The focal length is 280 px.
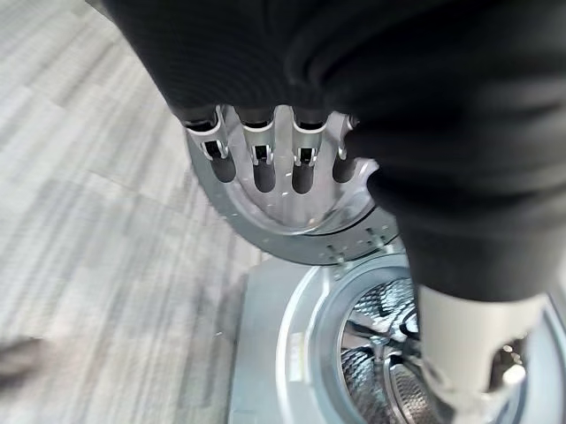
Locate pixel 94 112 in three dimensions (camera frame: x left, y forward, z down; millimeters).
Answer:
(486, 690, -292)

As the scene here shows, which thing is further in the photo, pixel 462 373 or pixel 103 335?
pixel 103 335

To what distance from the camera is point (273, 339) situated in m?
0.606

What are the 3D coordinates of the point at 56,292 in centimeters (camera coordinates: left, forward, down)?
(42.7, 50.7, 11.6)

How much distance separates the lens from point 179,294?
65.9 centimetres

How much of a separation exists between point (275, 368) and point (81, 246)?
0.465 metres

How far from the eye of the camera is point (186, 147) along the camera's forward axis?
84.4 cm

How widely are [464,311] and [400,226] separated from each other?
25 mm

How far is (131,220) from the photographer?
0.648m

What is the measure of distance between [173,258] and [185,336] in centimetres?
18.7

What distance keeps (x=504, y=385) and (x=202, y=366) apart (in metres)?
0.676

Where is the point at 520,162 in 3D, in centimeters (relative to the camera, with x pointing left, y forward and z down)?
(-4.0, 4.8, -1.2)

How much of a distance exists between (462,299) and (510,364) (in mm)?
23

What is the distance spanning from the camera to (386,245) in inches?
19.19

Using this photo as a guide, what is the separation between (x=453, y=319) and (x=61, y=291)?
64.8 centimetres

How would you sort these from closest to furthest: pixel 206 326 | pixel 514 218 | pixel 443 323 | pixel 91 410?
pixel 514 218
pixel 443 323
pixel 91 410
pixel 206 326

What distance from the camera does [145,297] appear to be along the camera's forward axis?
1.989ft

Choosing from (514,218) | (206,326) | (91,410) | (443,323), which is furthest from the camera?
(206,326)

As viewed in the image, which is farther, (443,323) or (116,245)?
(116,245)

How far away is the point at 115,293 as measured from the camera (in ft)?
1.873

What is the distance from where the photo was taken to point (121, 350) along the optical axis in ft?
1.788

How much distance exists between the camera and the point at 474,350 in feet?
0.233
